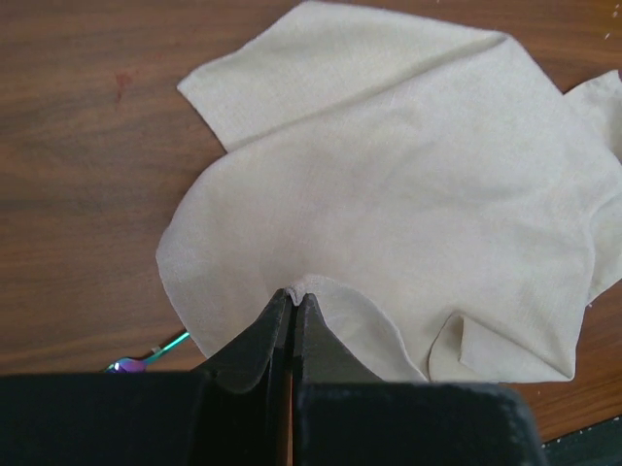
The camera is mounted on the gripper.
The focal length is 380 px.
the spot at (371, 15)–the spot at (231, 285) distance (inches) = 9
camera-nearest of the spot at (564, 186) and the spot at (371, 15) = spot at (371, 15)
the spot at (52, 323) depth estimate (inches) = 10
depth of the spot at (63, 102) (inches) = 9
nearer the camera, the spot at (521, 248) or the spot at (306, 259) = spot at (306, 259)
camera range to the spot at (231, 285) (inches) = 10
